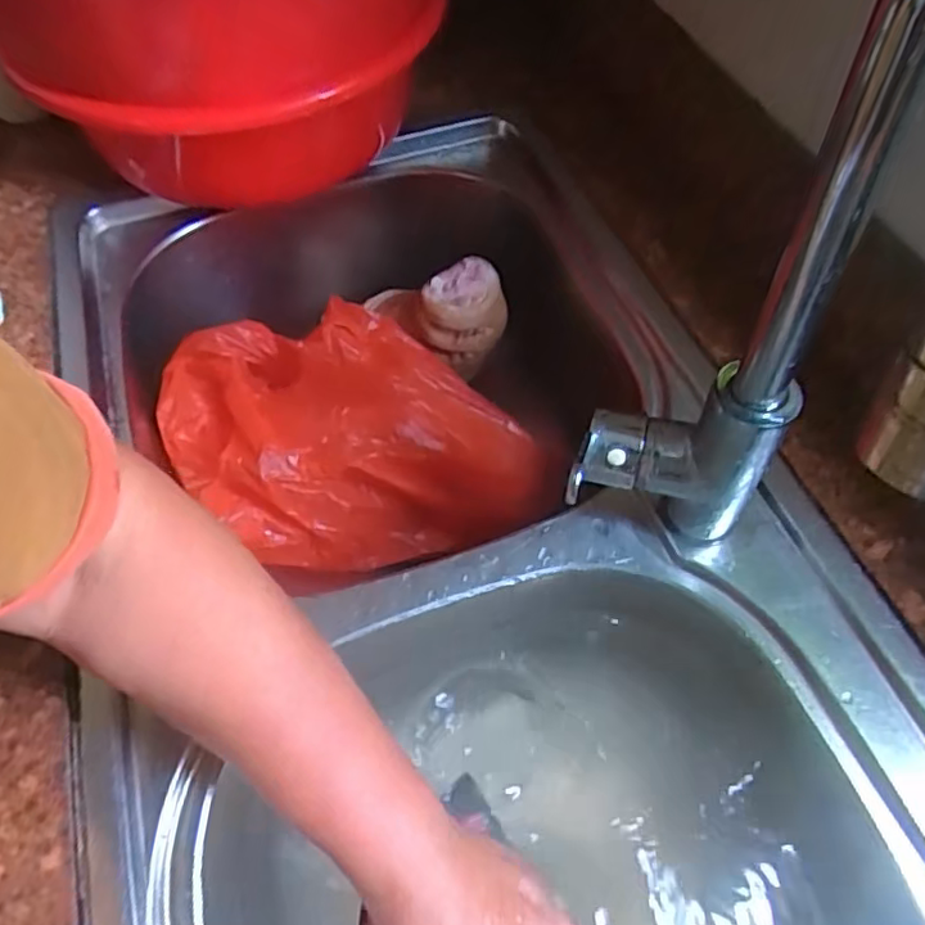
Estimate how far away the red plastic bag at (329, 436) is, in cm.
55.6
